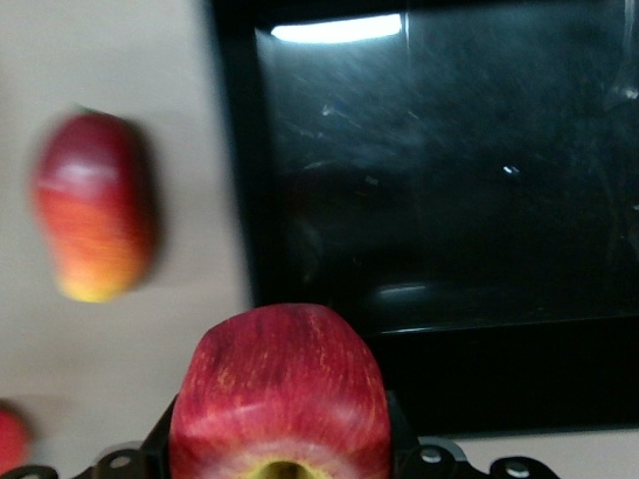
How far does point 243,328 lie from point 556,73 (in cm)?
24.2

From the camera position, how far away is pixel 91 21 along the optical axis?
0.896 ft

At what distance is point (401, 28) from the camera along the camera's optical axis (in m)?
0.266

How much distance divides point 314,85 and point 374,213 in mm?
89

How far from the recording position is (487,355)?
299 millimetres

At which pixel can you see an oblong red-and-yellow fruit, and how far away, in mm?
(94, 207), 253 mm

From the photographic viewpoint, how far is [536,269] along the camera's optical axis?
30.8 cm

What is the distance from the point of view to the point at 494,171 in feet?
0.950

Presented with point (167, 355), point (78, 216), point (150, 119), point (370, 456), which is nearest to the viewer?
point (370, 456)

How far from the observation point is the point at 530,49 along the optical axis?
0.267 meters

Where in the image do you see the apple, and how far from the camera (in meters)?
(280, 400), 0.127 meters

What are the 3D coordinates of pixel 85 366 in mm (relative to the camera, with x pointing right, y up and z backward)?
(-182, -99, -350)

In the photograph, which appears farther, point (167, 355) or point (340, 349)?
point (167, 355)

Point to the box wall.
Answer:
(453, 373)

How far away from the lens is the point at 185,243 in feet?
1.034

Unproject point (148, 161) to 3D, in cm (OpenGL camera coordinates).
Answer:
(-11.3, 5.1, -29.8)

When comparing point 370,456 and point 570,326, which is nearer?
point 370,456

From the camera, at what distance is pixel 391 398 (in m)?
0.147

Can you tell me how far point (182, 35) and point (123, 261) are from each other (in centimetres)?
14.2

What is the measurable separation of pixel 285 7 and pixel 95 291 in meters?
0.207
